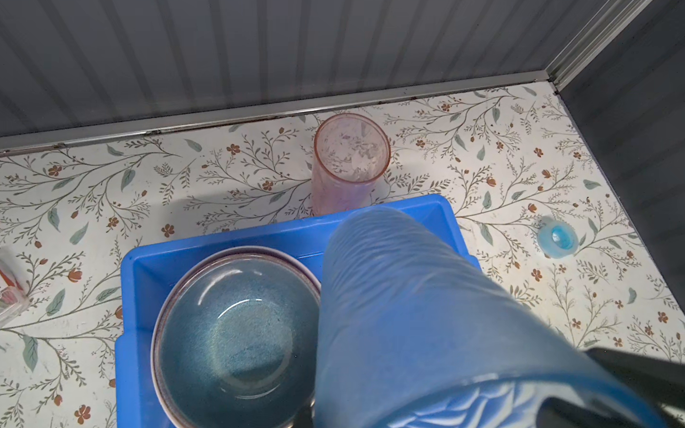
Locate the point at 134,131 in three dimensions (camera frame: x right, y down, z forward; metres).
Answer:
(-0.309, -0.113, 0.463)

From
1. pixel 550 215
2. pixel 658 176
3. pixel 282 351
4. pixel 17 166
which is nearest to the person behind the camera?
pixel 282 351

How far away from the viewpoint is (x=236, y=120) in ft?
1.661

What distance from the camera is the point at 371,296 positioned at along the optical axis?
0.099 meters

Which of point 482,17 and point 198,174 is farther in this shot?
point 482,17

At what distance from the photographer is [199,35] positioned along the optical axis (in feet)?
1.366

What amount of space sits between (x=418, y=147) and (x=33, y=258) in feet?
1.822

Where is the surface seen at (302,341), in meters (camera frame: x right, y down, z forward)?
(-0.039, 0.116, 0.301)

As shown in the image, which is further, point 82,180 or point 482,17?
point 482,17

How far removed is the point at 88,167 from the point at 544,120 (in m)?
0.745

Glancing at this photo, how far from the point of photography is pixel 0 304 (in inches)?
12.44

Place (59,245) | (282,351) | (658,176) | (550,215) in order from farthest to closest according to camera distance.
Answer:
(658,176)
(550,215)
(59,245)
(282,351)

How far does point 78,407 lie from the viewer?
0.315 meters

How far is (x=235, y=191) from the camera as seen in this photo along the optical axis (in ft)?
1.483

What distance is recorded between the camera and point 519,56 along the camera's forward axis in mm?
656

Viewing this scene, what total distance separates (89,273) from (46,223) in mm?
89

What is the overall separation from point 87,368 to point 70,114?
1.103 ft

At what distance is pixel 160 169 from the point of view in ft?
1.452

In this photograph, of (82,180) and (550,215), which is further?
(550,215)

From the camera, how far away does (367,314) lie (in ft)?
0.301

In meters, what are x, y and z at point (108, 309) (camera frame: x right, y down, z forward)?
(-0.283, 0.108, 0.359)

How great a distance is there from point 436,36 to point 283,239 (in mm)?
406
